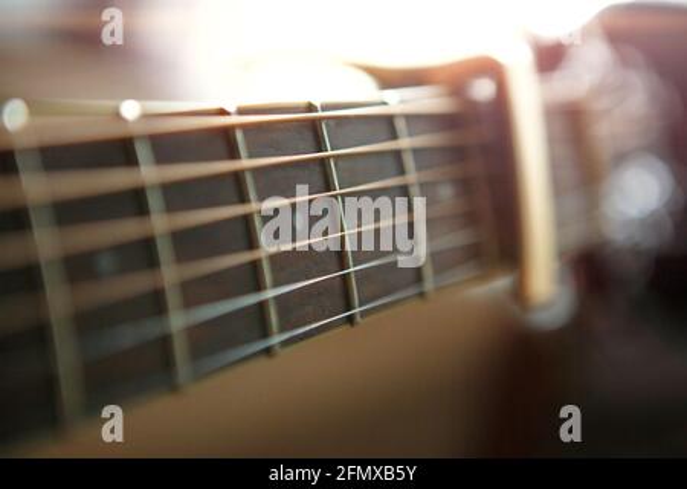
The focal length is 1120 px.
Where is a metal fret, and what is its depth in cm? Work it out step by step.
Pixel: (165, 265)
Edge pixels: (144, 136), (187, 381)
Size in pixels = √((187 − 144)² + (381 − 136)²) = 249 px
Actual size ≈ 5.0 cm
Depth = focal length × actual size / size in pixels = 1120 × 5.0 / 249 = 22.5 cm
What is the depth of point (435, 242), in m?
0.295
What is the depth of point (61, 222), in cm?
21.0
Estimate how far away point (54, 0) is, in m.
0.265
